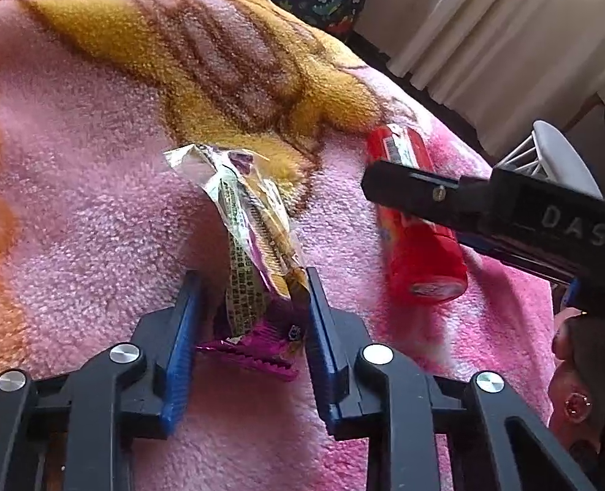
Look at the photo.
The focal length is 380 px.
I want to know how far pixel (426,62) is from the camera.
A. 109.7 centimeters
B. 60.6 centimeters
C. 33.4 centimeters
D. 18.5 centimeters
A. 109.7 centimeters

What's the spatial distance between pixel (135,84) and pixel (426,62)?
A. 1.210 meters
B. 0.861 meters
A. 1.210 meters

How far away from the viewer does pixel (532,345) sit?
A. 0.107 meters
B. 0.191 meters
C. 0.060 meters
B. 0.191 meters

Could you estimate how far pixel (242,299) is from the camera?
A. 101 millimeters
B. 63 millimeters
A. 101 millimeters

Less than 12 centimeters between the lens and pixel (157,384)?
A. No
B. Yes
B. Yes

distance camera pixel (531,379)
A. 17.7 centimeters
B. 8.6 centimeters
A. 17.7 centimeters

